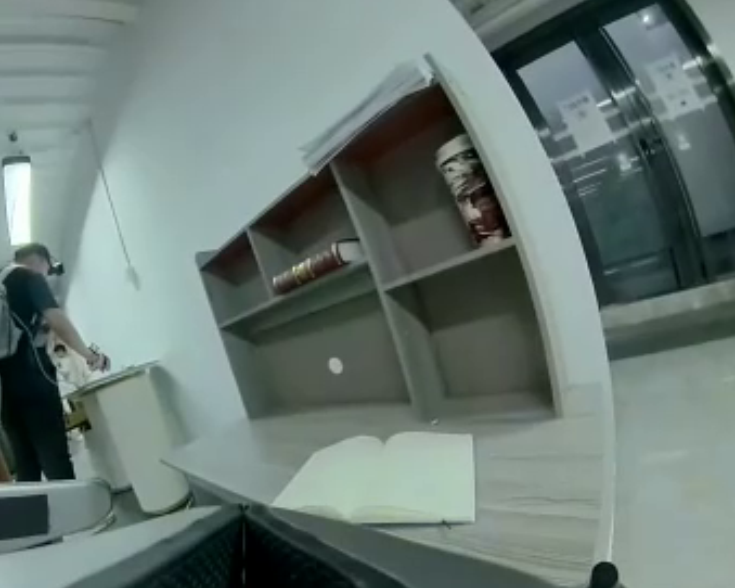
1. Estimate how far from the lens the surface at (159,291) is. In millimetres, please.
1424 mm.
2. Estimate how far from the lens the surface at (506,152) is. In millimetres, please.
618 mm.
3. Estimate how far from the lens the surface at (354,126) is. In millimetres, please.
535 mm.
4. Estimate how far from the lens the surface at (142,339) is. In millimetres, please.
1673 mm.
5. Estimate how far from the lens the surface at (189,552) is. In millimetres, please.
58 mm.
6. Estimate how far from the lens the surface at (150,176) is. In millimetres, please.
1297 mm.
